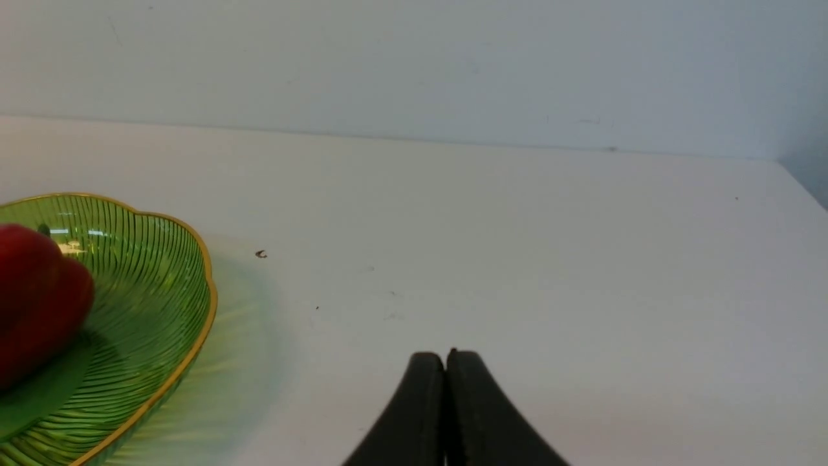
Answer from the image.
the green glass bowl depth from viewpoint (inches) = 13.5
